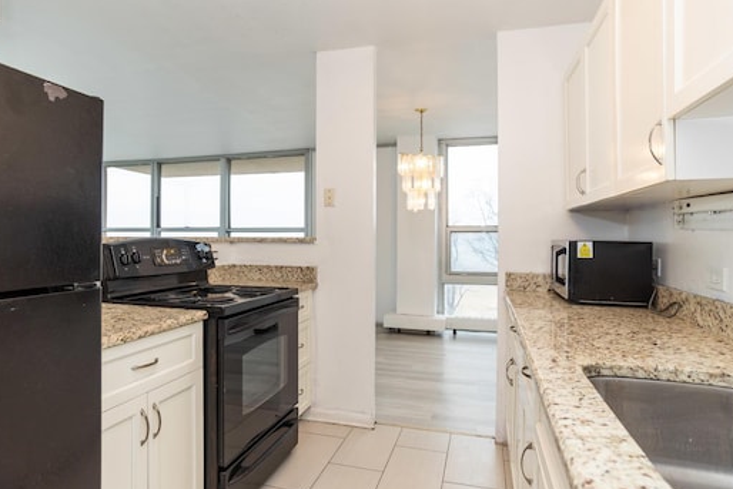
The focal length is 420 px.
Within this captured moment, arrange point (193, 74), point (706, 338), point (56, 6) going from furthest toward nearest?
point (193, 74), point (56, 6), point (706, 338)

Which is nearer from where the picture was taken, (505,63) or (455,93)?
(505,63)

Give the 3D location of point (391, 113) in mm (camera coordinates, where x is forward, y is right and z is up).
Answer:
(4156, 246, 1317)

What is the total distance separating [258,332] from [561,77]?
2138mm

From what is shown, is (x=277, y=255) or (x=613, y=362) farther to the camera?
(x=277, y=255)

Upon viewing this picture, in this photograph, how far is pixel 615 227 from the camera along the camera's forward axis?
92.3 inches

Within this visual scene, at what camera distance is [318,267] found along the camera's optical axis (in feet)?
8.94

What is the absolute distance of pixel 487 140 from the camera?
5.15m

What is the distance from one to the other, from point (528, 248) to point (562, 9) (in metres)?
1.30

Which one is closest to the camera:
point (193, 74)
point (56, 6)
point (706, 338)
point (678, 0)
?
point (678, 0)

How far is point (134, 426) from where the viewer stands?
1.35 metres

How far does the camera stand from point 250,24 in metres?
2.35

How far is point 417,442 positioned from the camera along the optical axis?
95.9 inches

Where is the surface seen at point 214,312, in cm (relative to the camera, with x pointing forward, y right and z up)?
(166, -61, -27)

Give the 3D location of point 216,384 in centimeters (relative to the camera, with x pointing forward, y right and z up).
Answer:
(165, -59, -55)

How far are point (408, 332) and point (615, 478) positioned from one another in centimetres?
463

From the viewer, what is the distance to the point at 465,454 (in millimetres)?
2319

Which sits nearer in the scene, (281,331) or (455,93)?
(281,331)

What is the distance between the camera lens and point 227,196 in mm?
6164

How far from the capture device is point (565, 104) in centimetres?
229

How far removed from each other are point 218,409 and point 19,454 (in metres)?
0.81

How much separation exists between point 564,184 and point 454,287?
122 inches

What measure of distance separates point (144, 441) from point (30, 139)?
1.01 meters
